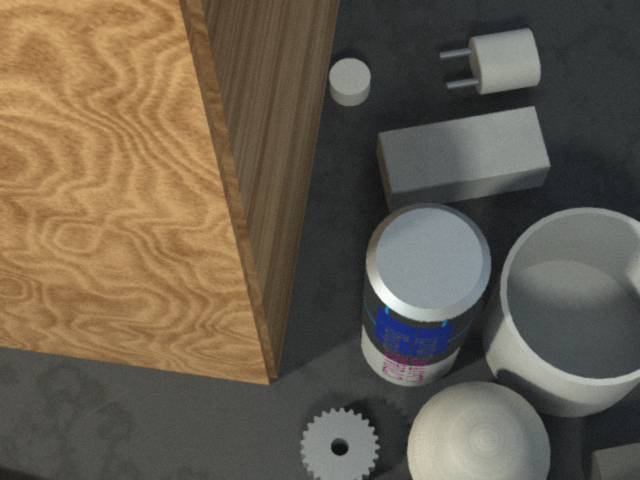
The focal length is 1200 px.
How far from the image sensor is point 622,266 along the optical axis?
24.29 inches

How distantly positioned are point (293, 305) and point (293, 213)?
71 millimetres

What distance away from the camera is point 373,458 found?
23.43 inches

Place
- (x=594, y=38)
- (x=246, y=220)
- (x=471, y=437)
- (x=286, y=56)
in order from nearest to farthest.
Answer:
(x=246, y=220), (x=286, y=56), (x=471, y=437), (x=594, y=38)

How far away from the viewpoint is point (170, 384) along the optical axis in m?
0.625

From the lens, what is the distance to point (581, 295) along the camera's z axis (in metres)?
0.635

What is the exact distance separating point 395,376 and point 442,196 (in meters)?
0.105

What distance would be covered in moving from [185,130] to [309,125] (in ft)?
0.931

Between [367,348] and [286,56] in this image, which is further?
[367,348]

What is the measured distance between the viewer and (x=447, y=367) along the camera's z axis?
0.605 meters

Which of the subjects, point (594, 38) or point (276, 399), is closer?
point (276, 399)

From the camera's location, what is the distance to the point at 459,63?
2.249ft

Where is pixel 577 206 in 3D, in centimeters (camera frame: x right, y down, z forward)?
(14.1, -1.8, 65.6)

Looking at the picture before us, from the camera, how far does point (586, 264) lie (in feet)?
2.101

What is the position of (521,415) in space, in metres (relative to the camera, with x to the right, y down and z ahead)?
(0.094, 0.081, 0.557)

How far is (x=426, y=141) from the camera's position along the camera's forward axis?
2.091ft

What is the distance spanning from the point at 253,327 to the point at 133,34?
25.3 cm
